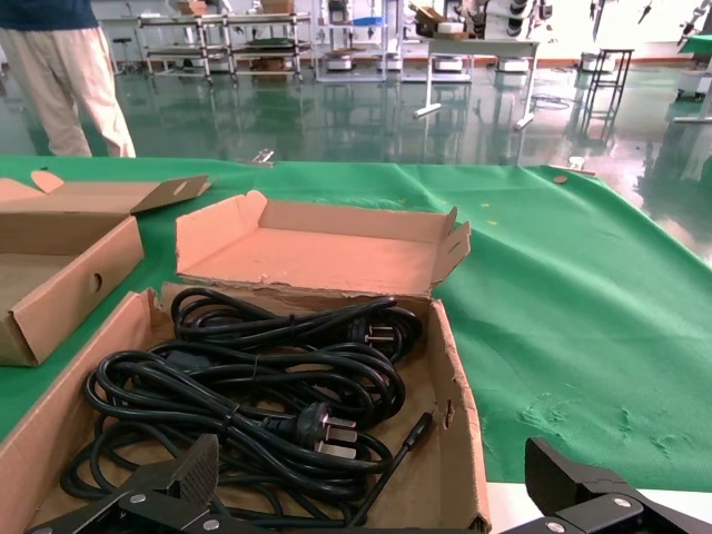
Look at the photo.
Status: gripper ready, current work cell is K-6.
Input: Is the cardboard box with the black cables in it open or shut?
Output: Open
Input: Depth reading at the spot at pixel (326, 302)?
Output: Looks like 1.1 ft.
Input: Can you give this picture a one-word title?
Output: Cables
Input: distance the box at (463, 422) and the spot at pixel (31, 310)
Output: That's roughly 1.1 ft.
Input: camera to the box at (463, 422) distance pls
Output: 0.8 ft from the camera.
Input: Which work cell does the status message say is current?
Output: The current work cell is K-6.
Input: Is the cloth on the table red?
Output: No, the cloth on the table is green.
